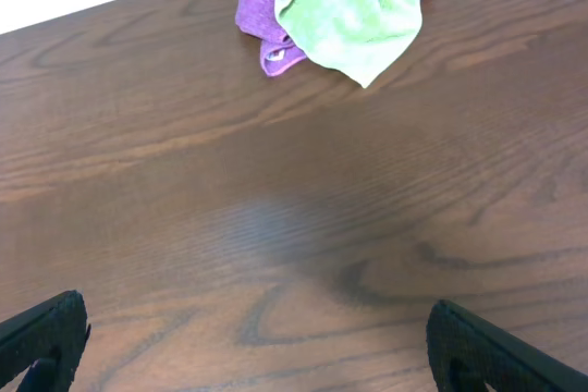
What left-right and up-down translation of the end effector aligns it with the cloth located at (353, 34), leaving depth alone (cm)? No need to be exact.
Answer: 11 centimeters right, 7 centimeters up
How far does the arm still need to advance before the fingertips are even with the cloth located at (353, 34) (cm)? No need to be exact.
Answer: roughly 39 centimeters
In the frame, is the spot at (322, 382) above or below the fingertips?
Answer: below
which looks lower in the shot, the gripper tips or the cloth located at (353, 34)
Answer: the gripper tips
